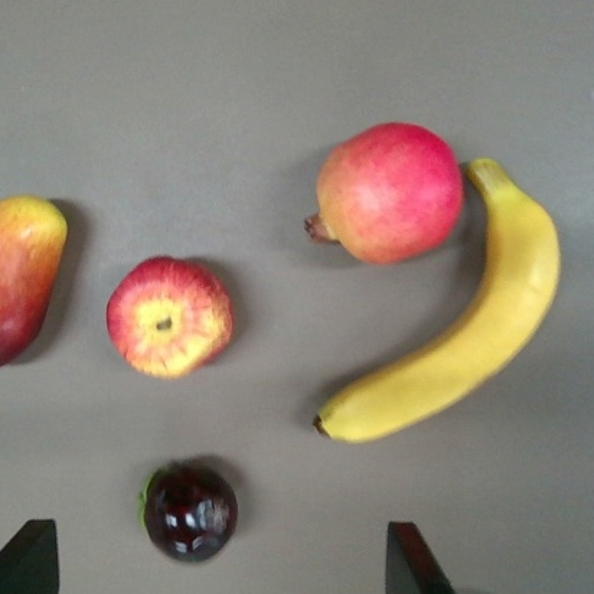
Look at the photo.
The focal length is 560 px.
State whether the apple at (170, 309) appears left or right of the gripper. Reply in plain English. Horizontally, the apple at (170, 309) is offset from the gripper to the left.
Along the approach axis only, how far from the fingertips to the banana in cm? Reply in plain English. Along the gripper's pointing direction, the banana lies ahead of the fingertips by 16.5 cm.
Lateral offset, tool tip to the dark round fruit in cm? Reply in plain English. The left-right offset of the dark round fruit with respect to the end effector is 3.1 cm to the left.
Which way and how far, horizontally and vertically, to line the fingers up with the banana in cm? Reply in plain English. The sideways and vertical offset from the gripper's axis to the banana is 10.4 cm to the right and 2.1 cm up.
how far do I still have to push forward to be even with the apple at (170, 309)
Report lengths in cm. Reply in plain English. The remaining forward travel before the fingers are even with the apple at (170, 309) is 15.1 cm.
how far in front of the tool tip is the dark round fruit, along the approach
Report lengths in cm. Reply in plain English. The approach depth from the fingertips to the dark round fruit is about 17.3 cm.
